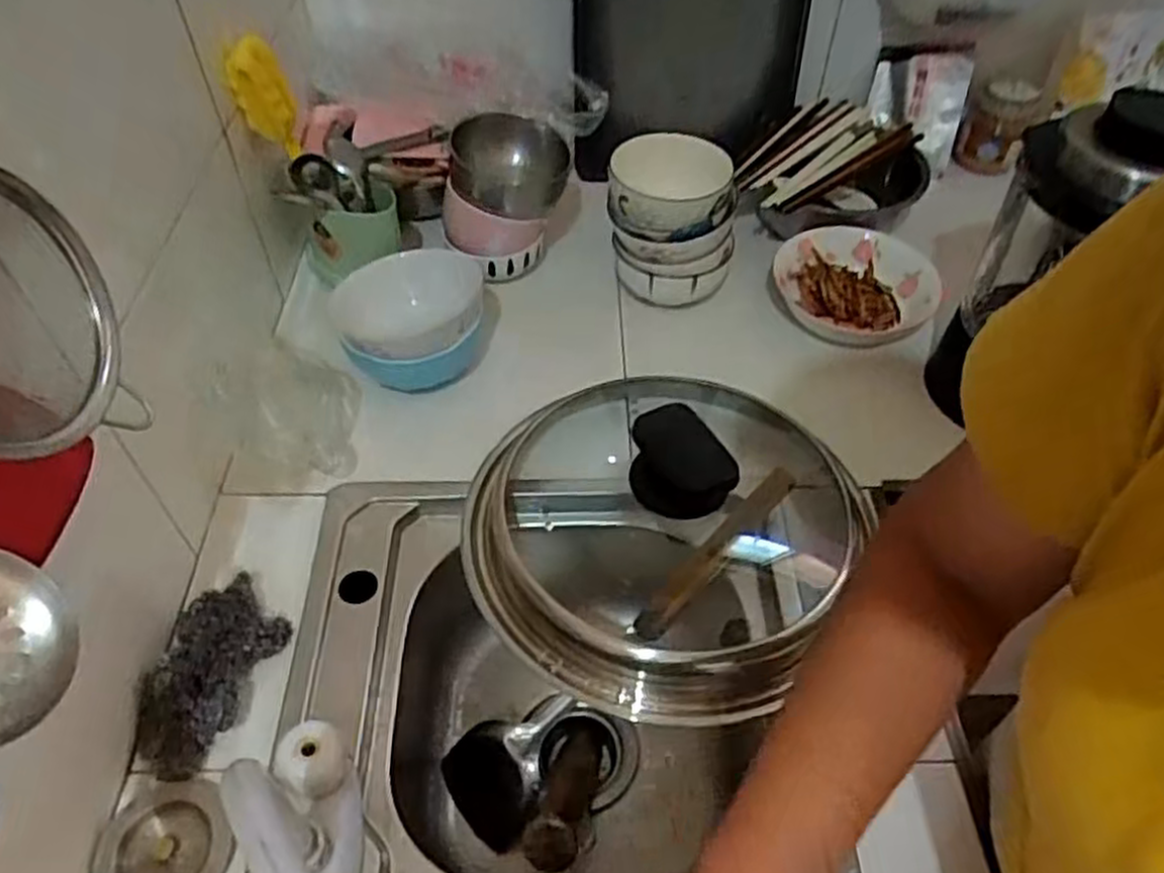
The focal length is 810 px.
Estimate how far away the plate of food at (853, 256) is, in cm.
86.4
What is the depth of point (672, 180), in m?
0.774
